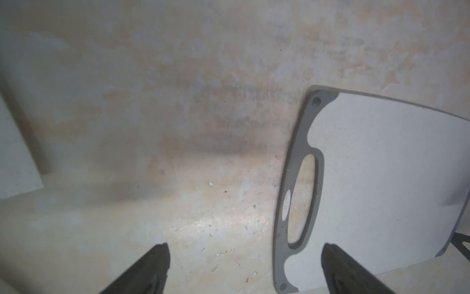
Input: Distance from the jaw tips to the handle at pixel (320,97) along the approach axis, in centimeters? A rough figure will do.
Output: 9 centimeters
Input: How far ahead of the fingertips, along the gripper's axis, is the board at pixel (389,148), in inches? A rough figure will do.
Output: 4 inches
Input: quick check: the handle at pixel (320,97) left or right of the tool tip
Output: Right
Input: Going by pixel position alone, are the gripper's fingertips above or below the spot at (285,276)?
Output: Above
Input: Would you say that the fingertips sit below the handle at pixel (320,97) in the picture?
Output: Yes
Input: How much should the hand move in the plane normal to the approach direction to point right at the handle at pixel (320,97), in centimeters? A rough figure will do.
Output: Right by 7 centimeters and up by 6 centimeters
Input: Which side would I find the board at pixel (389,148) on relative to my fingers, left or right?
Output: Right
